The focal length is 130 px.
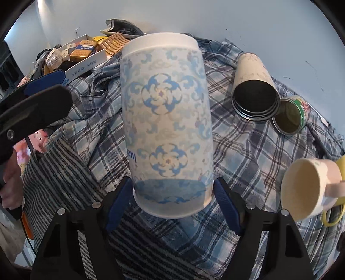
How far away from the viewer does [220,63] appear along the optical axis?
0.294m

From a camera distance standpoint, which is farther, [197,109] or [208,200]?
[208,200]

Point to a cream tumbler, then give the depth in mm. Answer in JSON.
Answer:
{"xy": [254, 92], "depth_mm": 193}

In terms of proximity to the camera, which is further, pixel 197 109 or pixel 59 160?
pixel 59 160

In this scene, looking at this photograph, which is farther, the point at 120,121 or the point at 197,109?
the point at 120,121

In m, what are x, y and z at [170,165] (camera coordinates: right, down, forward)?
(-0.001, 0.014, 0.083)

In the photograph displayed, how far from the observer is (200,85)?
0.270 feet

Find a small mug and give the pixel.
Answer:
[306,189]

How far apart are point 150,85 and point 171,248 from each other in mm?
171

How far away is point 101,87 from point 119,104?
0.073m

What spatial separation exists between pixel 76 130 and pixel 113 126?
0.096m

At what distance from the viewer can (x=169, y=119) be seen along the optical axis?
7.6cm

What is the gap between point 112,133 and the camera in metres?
0.215

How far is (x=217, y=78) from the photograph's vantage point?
257mm

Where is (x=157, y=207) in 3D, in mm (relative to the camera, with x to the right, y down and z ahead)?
(-11, 49, 94)

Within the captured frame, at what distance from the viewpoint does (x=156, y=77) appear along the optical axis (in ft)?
0.233

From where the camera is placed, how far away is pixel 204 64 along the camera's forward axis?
11.60 inches

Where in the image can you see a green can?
(291, 116)

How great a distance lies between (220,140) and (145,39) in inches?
6.42

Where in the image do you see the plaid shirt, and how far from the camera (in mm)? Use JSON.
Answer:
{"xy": [248, 151], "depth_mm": 162}

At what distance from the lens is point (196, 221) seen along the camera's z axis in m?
0.136
